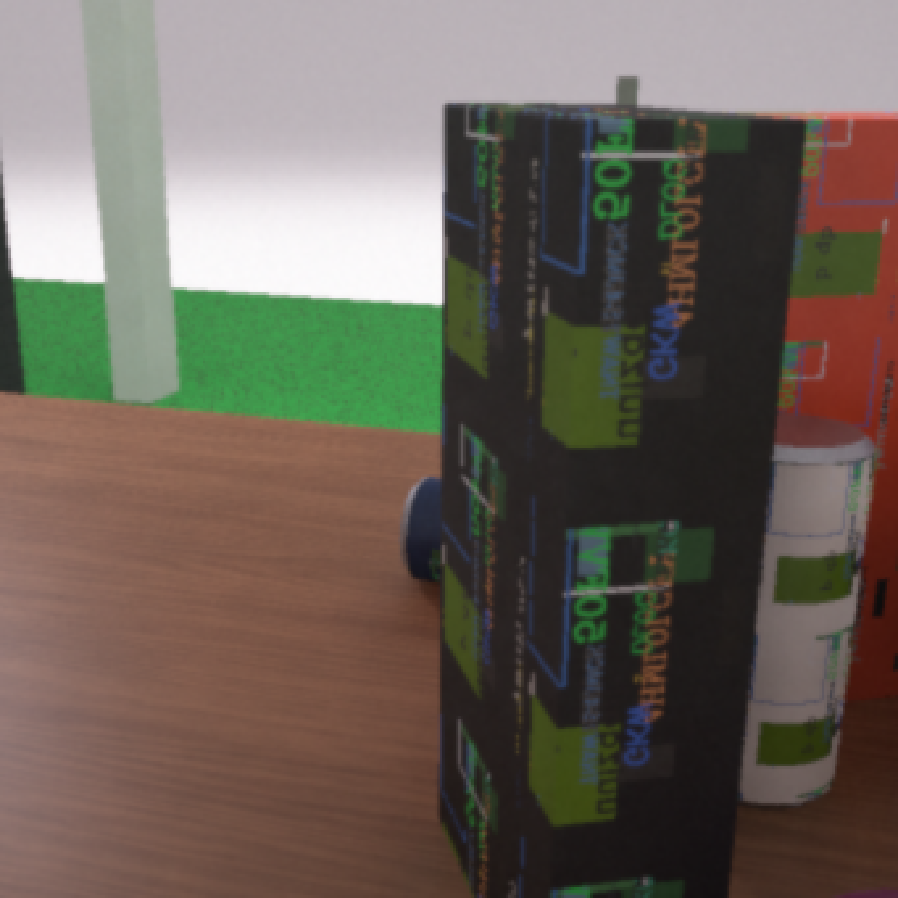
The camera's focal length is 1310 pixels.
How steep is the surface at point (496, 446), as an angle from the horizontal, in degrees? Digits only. 90
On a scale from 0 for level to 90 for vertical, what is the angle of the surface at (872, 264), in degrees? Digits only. 90
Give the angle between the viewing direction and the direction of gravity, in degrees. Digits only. 74
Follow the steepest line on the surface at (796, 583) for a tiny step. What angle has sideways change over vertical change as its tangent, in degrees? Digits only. 0
